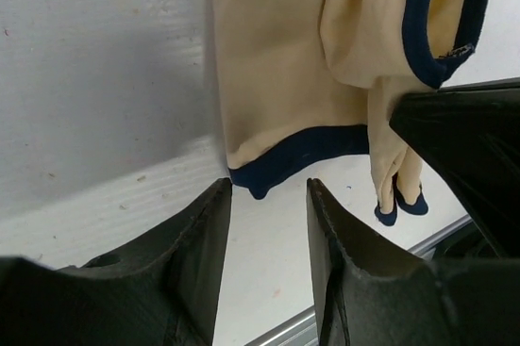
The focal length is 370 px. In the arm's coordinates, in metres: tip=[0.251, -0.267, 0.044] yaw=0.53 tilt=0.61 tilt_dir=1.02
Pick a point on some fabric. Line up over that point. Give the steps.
Fabric: pixel (350, 1)
Where the gripper would land: (238, 146)
Gap right in the picture ≈ 0.049 m
Gap up in the picture ≈ 0.062 m
Picture right, in the arm's axes = (cos(yaw), sin(yaw)) = (cos(0.53), sin(0.53)) = (0.863, 0.506)
Picture up, in the arm's axes = (-sin(yaw), cos(yaw)) = (-0.506, 0.863)
Move = gap right · picture right + gap up · picture up = 0.049 · (0.863, 0.506) + 0.062 · (-0.506, 0.863) = (0.011, 0.078) m
Goal = tip + move = (0.251, -0.267) + (0.011, 0.078) = (0.262, -0.189) m
Length of the move = √(0.011² + 0.078²) = 0.079 m
Lined up before the move (within 0.02 m)? 0.079 ≥ 0.02, so no
